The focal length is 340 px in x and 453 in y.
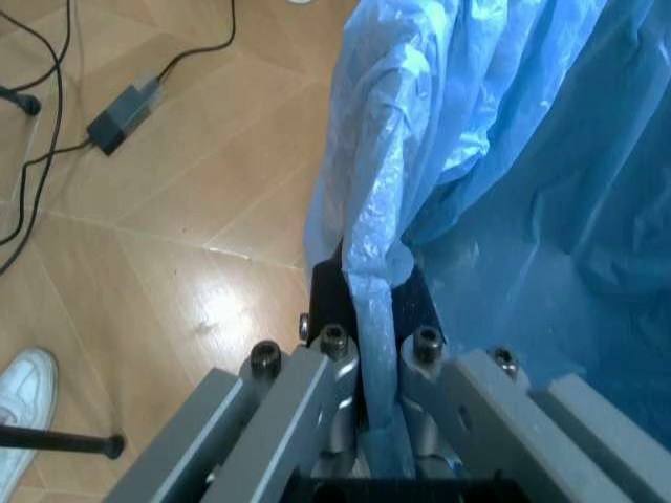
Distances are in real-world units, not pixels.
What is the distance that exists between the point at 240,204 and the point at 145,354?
0.31 meters

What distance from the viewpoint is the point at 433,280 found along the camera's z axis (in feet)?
0.77

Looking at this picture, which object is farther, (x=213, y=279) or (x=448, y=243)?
(x=213, y=279)

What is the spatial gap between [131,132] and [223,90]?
0.22m

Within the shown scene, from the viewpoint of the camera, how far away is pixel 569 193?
0.21m

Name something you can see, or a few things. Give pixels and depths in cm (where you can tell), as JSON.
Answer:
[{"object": "crinkly light-blue bag", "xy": [472, 157]}, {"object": "power adapter", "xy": [125, 110], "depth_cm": 75.3}]

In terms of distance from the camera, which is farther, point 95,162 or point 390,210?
point 95,162

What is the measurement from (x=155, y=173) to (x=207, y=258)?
0.619ft

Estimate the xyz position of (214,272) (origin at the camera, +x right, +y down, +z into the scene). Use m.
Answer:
(-0.267, 0.036, 0.750)

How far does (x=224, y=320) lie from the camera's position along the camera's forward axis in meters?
0.74

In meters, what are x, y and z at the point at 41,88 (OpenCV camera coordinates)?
(-0.652, -0.270, 0.748)

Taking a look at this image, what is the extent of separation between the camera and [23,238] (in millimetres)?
687

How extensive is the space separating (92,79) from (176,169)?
0.25m

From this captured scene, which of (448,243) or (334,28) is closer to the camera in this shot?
(448,243)

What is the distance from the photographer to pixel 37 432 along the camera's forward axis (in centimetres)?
49.4

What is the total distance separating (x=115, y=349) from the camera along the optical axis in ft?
2.25

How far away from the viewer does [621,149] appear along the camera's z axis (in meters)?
0.19

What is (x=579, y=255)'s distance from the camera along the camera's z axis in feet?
0.70
